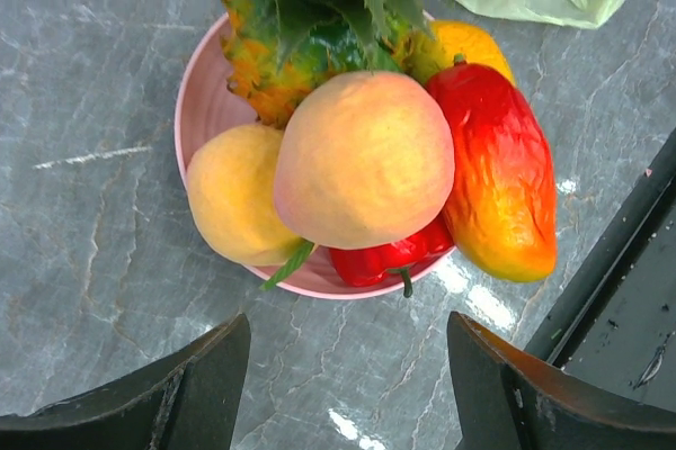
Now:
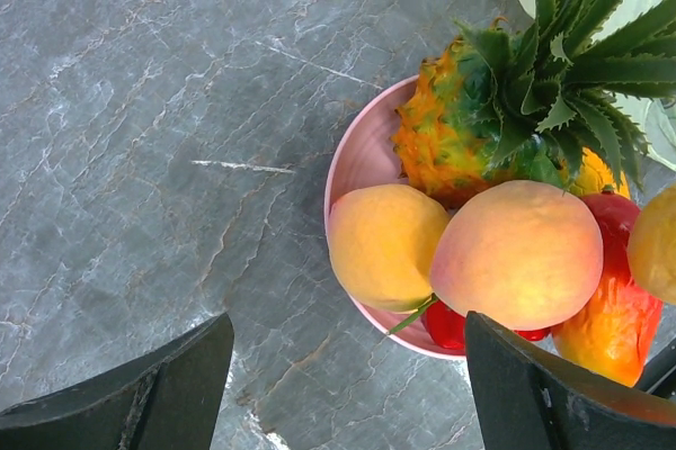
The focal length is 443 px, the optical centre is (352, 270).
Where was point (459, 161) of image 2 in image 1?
[282, 77]
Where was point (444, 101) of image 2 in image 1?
[242, 14]
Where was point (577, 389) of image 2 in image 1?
on the gripper
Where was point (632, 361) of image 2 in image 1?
[536, 243]
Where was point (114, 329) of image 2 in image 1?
[8, 364]
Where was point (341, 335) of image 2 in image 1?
[254, 304]
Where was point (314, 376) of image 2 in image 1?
hidden
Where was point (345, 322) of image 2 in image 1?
[253, 289]
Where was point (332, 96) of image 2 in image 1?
[166, 53]
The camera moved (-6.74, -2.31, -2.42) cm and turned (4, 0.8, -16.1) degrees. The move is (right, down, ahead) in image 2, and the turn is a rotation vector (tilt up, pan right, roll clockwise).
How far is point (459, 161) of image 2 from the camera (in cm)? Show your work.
Same point in image 1: (282, 77)
Lens distortion: small
With the camera's turn undone = (282, 77) rotated by (-4, -0.8, 16.1) degrees = (328, 100)
Shift in x = 328 - 459 = -131 px
Pixels from centre = 328 - 352 = -24 px
Depth = (focal length * move right - pixels from centre * move ahead) / shift = (443 * (-6.74) - (-24) * (-2.42)) / (-131) = (-2985.82 - 58.08) / (-131) = -3043.9 / (-131) = 23.2 cm
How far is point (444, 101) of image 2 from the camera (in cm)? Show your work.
Same point in image 1: (242, 14)
Lens distortion: small
With the camera's turn undone = (242, 14) rotated by (-4, -0.8, 16.1) degrees = (308, 33)
Shift in x = 308 - 444 = -136 px
Pixels from centre = 308 - 352 = -44 px
Depth = (focal length * move right - pixels from centre * move ahead) / shift = (443 * (-6.74) - (-44) * (-2.42)) / (-136) = (-2985.82 - 106.48) / (-136) = -3092.3 / (-136) = 22.7 cm
